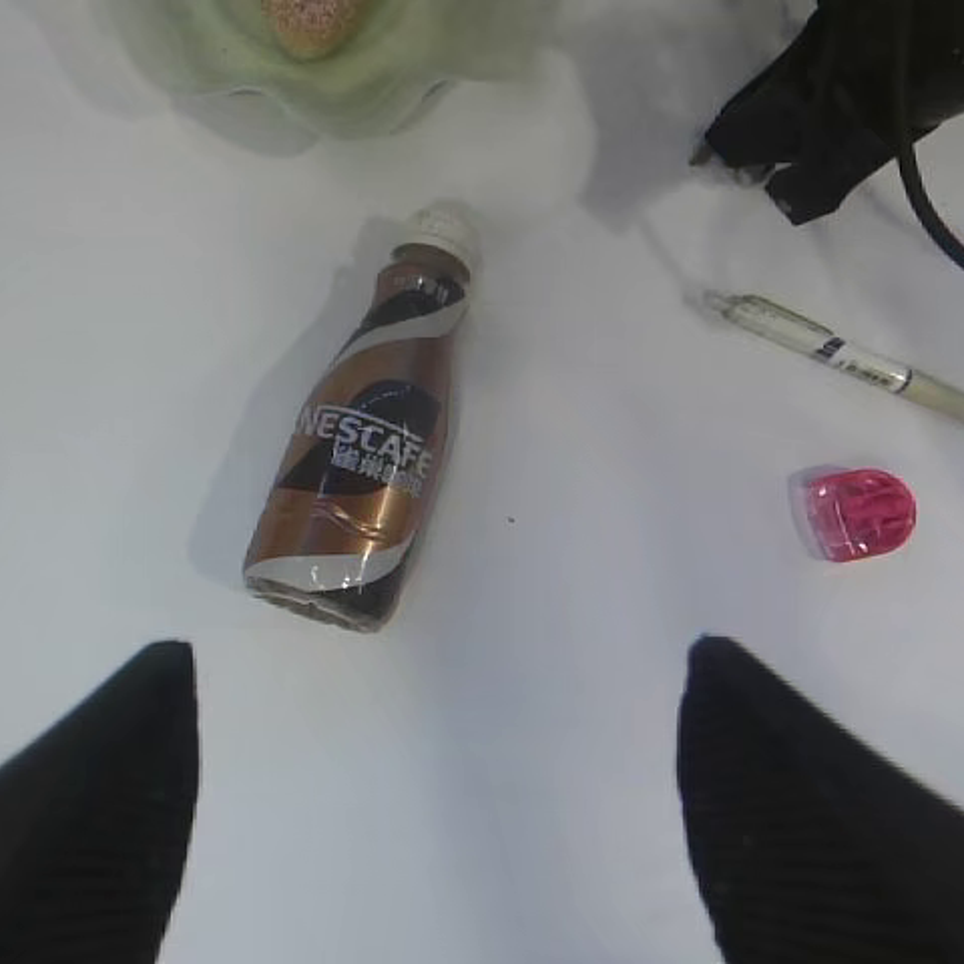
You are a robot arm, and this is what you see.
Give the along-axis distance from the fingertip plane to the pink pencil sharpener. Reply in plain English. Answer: 11.0 in forward.
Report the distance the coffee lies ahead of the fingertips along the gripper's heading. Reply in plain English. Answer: Approximately 8.8 in.
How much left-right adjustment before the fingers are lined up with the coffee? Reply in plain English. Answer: 1.0 in left.
